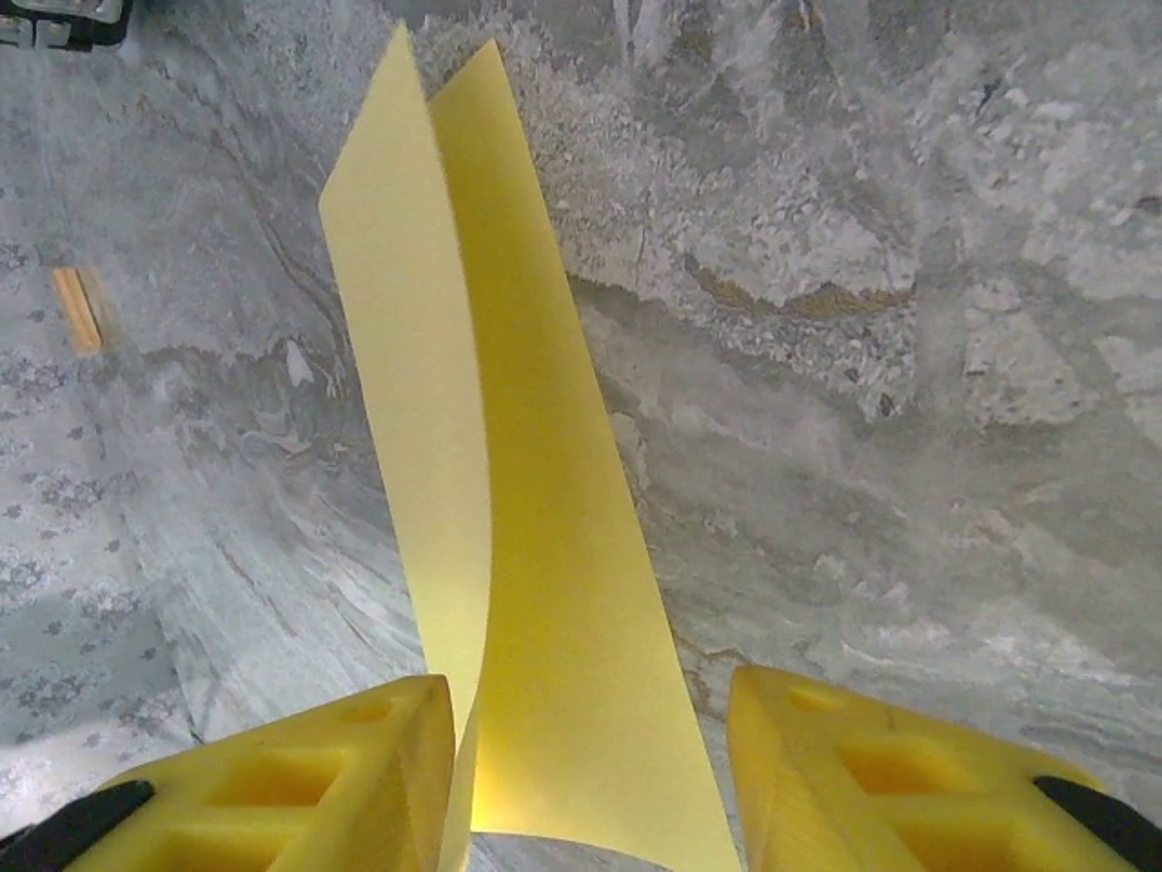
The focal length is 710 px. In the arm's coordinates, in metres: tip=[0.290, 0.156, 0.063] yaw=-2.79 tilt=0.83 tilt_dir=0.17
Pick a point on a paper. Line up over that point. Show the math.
Paper: at (521, 545)
Going straight down, the gripper lands at: (797, 573)
Offset right in the picture ≈ -0.077 m
Offset up in the picture ≈ -0.020 m (measured parallel to the ground, though from here the point appears above the landing spot)
Picture right, in the arm's axes = (cos(yaw), sin(yaw)) = (cos(-2.79), sin(-2.79)) = (-0.939, -0.344)
Picture up, in the arm's axes = (-sin(yaw), cos(yaw)) = (0.344, -0.939)
Move = offset right · picture right + offset up · picture up = -0.077 · (-0.939, -0.344) + (-0.020) · (0.344, -0.939) = (0.065, 0.045) m
Goal = tip + move = (0.290, 0.156) + (0.065, 0.045) = (0.355, 0.201) m
Distance to move = √(0.065² + 0.045²) = 0.079 m
Lined up already (within 0.02 m)? 0.079 ≥ 0.02, so no
